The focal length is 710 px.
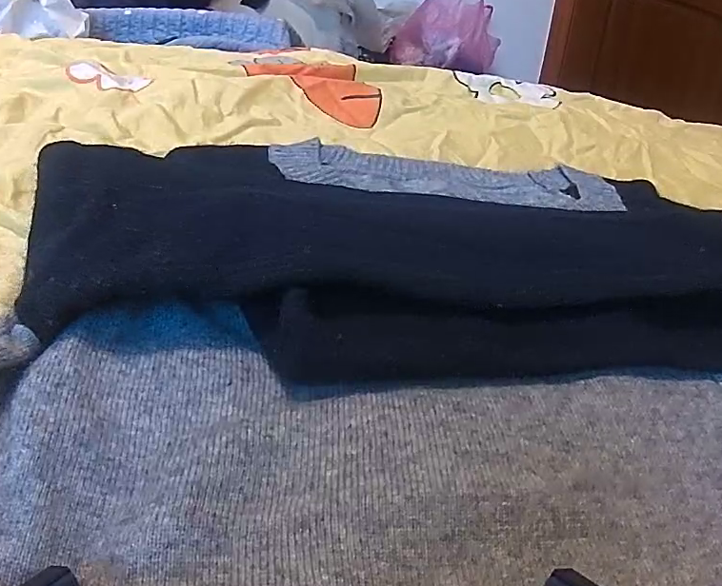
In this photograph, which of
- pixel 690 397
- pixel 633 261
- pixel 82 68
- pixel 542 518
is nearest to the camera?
pixel 542 518

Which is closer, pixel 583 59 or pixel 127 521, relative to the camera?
pixel 127 521

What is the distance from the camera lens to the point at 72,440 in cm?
16.7

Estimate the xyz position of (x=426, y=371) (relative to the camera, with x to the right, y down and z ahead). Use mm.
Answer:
(20, 23, 213)

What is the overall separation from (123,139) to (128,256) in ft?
0.572

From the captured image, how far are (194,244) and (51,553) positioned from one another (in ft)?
0.401

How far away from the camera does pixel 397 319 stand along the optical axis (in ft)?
0.730

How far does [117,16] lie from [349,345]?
2.361ft

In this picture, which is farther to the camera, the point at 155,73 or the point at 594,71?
the point at 594,71

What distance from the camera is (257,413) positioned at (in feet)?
0.616

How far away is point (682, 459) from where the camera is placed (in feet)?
0.658

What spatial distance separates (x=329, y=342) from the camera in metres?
0.205

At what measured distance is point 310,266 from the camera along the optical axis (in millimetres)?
222

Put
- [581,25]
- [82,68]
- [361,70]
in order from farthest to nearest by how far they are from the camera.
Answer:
[581,25]
[361,70]
[82,68]

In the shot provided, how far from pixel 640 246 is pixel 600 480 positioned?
0.159 metres

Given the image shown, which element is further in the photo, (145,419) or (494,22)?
(494,22)

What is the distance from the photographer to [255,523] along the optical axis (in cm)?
15.6

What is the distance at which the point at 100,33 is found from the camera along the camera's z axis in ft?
2.521

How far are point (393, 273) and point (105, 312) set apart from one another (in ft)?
0.306

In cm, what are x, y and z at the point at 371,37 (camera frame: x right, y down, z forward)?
(3.8, -72.0, 191.3)

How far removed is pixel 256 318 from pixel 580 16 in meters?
2.313

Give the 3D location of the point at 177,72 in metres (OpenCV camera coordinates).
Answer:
(-0.128, -0.162, 0.487)

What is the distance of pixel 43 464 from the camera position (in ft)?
0.516
